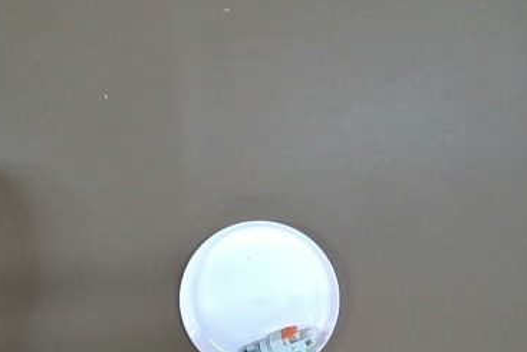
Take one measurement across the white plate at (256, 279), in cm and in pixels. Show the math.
Actual span: about 18.3 cm
Edge pixels: (180, 299), (338, 299)
Span in pixels = 338 - 180 = 158 px
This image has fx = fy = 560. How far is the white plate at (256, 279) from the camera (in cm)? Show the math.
Depth = focal length * actual span / span in pixels = 560 * 18.3 / 158 = 64.9 cm
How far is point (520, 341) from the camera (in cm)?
65.8
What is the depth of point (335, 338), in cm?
66.3
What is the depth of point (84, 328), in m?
0.669
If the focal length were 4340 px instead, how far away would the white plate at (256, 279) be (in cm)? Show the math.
Depth = focal length * actual span / span in pixels = 4340 * 18.3 / 158 = 502.7 cm
